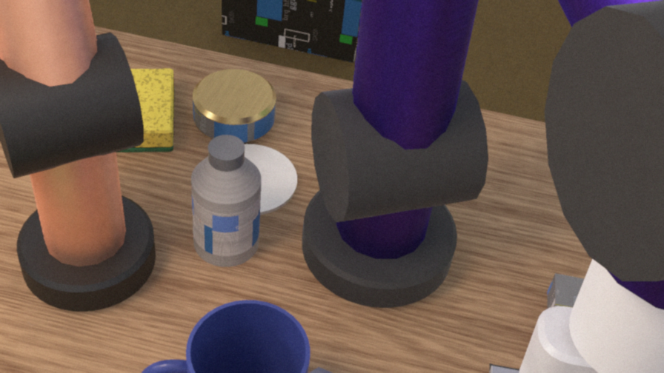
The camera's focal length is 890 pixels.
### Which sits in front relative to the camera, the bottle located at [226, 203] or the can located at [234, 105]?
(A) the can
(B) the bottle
B

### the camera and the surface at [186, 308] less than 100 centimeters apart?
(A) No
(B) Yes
B

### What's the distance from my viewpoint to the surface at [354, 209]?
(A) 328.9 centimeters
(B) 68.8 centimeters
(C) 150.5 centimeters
B

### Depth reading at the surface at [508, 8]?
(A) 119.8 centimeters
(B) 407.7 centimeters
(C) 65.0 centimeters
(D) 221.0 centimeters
D

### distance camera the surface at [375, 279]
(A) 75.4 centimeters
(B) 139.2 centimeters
A

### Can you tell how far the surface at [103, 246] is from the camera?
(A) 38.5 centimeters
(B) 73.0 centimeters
B

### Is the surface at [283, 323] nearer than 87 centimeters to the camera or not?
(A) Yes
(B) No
A

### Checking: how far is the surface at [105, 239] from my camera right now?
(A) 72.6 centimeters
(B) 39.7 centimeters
A

